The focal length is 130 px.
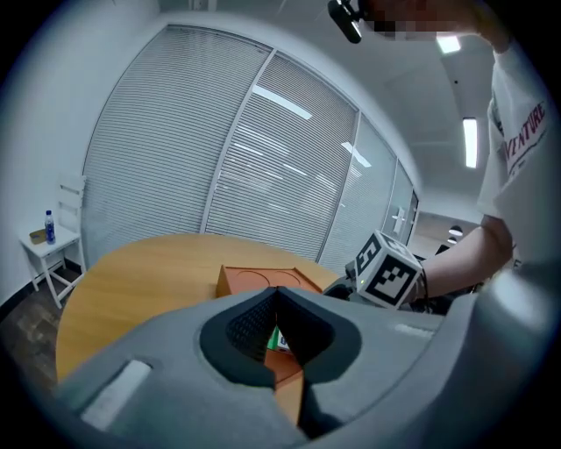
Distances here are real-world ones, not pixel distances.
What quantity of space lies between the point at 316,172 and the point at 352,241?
0.999 metres

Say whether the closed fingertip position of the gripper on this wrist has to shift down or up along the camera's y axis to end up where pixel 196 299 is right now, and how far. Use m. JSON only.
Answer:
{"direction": "down", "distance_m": 0.122}

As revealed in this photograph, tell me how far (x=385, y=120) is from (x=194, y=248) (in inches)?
106.67

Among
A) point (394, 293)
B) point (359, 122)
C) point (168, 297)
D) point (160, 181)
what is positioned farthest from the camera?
point (359, 122)

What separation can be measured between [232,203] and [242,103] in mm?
739

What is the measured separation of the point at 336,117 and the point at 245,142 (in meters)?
0.977

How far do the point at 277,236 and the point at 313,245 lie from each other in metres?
0.413

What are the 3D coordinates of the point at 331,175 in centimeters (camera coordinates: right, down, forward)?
(50.1, -45.1, 118.2)

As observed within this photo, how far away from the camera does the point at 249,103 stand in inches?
30.16

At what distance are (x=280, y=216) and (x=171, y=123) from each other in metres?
1.056

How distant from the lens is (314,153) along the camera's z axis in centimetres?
106.0

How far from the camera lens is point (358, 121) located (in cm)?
115.8

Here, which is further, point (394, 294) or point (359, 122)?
point (359, 122)

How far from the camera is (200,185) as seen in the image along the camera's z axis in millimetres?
790

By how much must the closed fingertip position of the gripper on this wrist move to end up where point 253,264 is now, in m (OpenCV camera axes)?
(-0.117, 0.124, 0.431)

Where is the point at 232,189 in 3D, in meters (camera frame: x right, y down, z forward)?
(-0.326, -0.229, 0.879)

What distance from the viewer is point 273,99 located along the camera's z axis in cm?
82.0

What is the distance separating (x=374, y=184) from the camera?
4.885 feet

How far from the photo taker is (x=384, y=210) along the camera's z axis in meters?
1.715

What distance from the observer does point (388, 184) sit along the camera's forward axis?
5.403 feet

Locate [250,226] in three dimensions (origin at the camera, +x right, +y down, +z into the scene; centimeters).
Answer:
(-22.2, 3.0, 98.8)

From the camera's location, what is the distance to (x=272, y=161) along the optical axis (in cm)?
94.3

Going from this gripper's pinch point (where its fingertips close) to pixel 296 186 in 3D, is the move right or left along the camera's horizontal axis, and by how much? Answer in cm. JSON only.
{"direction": "right", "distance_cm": 13.4}

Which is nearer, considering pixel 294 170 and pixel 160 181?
pixel 160 181

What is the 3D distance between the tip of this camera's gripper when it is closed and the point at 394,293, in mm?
125

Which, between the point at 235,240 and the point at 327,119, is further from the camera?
the point at 327,119

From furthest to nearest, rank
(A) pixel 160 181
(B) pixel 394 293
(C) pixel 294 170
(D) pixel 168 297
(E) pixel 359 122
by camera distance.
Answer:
(E) pixel 359 122 > (C) pixel 294 170 > (A) pixel 160 181 > (D) pixel 168 297 > (B) pixel 394 293
